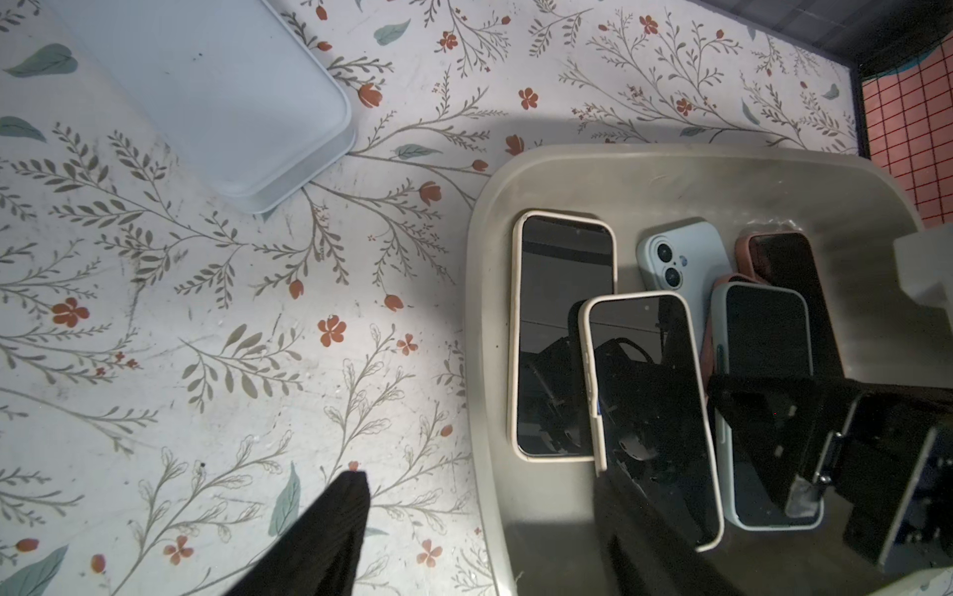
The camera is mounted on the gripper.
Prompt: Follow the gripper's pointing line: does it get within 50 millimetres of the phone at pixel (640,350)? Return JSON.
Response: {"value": false}

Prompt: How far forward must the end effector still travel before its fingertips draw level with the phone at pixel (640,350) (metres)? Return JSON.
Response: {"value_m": 0.114}

